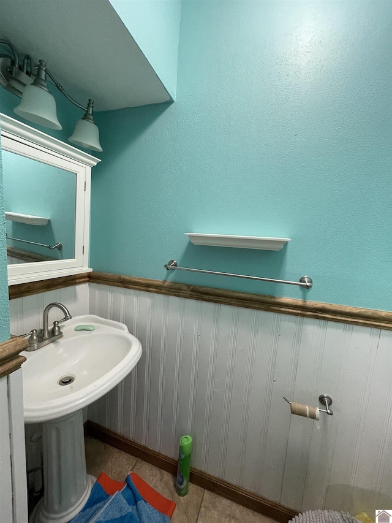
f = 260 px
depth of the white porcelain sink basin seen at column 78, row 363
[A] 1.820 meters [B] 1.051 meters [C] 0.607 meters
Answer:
[B]
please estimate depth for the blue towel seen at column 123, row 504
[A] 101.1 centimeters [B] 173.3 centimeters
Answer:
[A]
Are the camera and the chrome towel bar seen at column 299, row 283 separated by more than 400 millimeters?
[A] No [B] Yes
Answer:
[B]
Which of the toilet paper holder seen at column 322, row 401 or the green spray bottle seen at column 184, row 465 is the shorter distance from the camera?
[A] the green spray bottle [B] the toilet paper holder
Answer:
[B]
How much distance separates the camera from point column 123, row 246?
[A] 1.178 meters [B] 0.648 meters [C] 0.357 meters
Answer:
[A]
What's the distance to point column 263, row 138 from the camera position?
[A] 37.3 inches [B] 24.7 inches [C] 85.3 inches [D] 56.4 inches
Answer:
[A]
